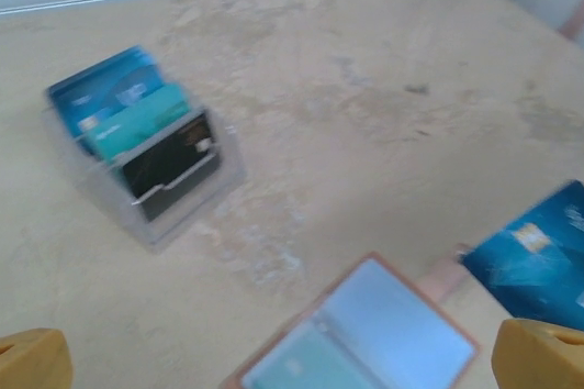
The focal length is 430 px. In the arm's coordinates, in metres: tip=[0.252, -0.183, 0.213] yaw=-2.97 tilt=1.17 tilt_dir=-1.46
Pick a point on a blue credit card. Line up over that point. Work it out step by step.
Blue credit card: at (103, 89)
Going straight down, the gripper lands: below the picture
Gap right in the picture ≈ -0.115 m
Gap up in the picture ≈ 0.234 m
Picture right, in the arm's axes = (cos(yaw), sin(yaw)) = (cos(-2.97), sin(-2.97)) = (-0.985, -0.171)
Picture up, in the arm's axes = (-sin(yaw), cos(yaw)) = (0.171, -0.985)
Move = gap right * picture right + gap up * picture up = -0.115 * (-0.985, -0.171) + 0.234 * (0.171, -0.985) = (0.153, -0.211) m
Target = tip + move = (0.252, -0.183) + (0.153, -0.211) = (0.405, -0.394) m
Length of the move = sqrt(0.153^2 + (-0.211)^2) = 0.261 m
Lined up already (within 0.02 m)? 0.261 >= 0.02, so no
